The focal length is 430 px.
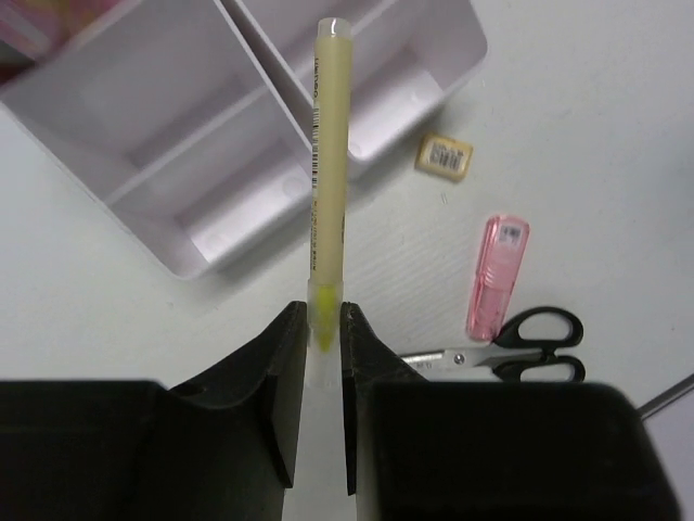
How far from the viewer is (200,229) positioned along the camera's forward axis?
0.920ft

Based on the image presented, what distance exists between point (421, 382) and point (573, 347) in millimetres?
313

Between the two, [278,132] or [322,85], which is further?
[278,132]

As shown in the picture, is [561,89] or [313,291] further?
[561,89]

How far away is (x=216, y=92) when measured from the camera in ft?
0.885

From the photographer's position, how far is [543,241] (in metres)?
0.296

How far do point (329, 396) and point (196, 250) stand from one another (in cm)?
13.3

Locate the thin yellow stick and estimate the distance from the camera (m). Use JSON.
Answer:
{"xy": [331, 142], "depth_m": 0.132}

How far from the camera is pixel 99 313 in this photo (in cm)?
28.3

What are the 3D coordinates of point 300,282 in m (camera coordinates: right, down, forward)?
(-0.026, 0.012, 0.289)

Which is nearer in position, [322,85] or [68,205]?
[322,85]

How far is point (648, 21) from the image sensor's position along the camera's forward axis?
293 mm

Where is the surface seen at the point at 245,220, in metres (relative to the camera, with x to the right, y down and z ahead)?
(-0.062, -0.029, 0.282)

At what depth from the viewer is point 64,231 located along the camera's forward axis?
280 mm

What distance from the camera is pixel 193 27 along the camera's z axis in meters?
0.197

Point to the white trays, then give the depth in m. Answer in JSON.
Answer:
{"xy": [233, 200], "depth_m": 0.281}

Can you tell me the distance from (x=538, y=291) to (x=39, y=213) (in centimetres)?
34.2

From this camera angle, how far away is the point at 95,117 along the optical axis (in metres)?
0.209

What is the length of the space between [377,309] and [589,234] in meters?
0.158
